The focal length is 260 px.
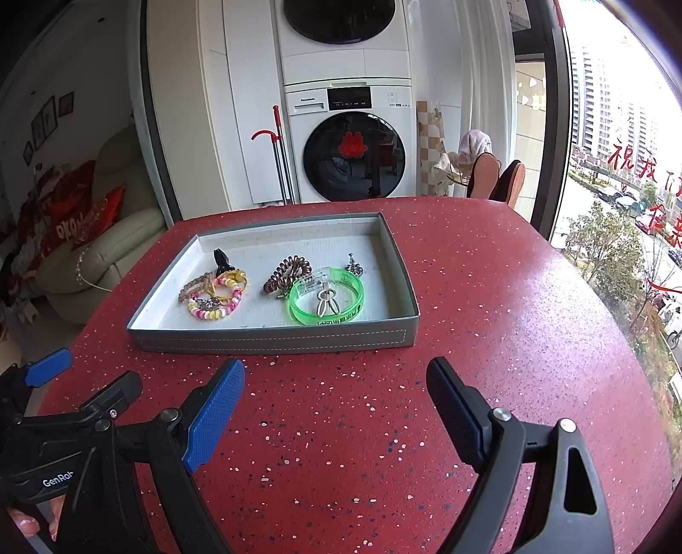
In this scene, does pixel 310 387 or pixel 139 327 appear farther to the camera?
pixel 139 327

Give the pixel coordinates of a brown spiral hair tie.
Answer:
(287,270)

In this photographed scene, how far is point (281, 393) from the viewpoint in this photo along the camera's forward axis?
197 millimetres

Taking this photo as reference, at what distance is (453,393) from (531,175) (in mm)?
1668

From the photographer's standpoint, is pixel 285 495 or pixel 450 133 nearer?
pixel 285 495

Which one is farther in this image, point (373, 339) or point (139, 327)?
point (139, 327)

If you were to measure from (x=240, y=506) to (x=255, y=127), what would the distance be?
139.7 centimetres

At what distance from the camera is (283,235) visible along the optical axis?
1.245 feet

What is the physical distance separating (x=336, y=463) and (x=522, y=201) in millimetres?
1736

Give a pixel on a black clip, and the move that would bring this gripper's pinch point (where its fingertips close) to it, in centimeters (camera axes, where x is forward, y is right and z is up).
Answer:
[222, 258], offset (19.1, -14.7, 8.0)

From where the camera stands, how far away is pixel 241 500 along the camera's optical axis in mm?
128

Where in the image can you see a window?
[617,170]

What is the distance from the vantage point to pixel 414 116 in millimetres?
1013

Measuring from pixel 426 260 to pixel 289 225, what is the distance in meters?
0.199

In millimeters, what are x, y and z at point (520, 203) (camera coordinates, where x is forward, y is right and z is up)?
(1261, 1161, 547)

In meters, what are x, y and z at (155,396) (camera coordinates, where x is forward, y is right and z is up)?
(0.193, -0.170, -0.101)

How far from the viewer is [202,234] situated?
0.380 m

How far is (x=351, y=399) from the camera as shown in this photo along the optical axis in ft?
0.618

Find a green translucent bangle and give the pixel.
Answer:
[325,295]

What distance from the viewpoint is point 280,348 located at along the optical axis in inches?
8.66

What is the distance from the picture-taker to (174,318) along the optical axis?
27.5cm

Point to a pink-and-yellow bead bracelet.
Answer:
[217,298]

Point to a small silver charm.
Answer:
(353,266)
